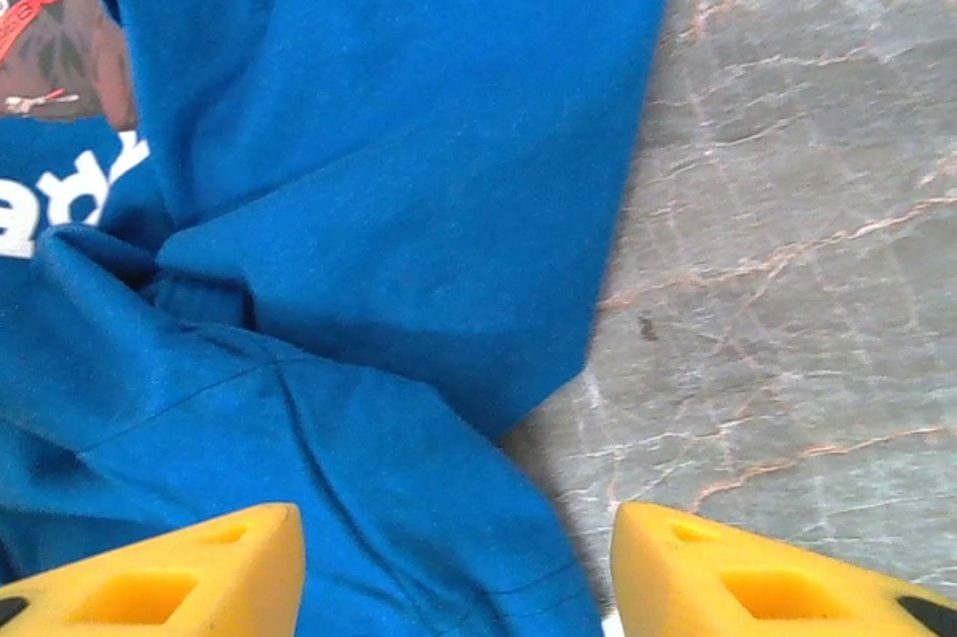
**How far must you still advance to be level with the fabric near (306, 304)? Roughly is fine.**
3 inches

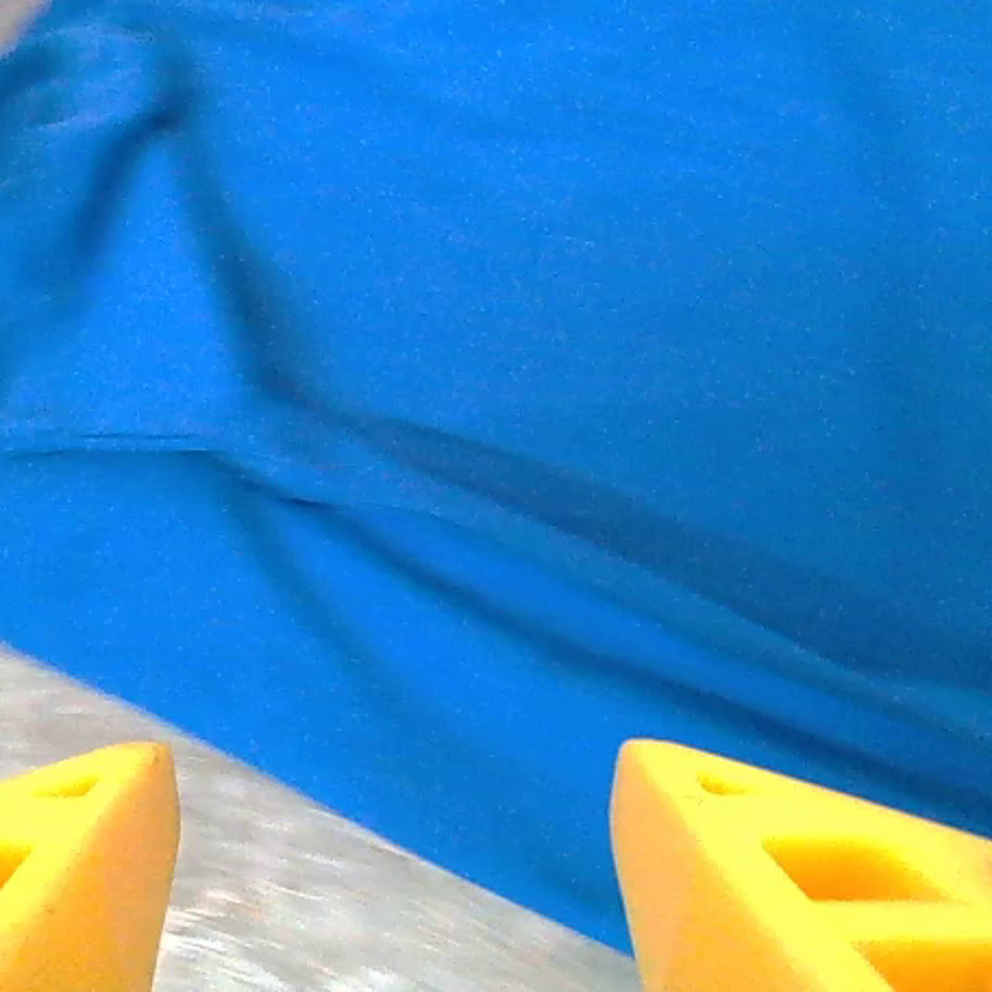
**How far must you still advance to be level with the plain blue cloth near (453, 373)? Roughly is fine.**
7 inches

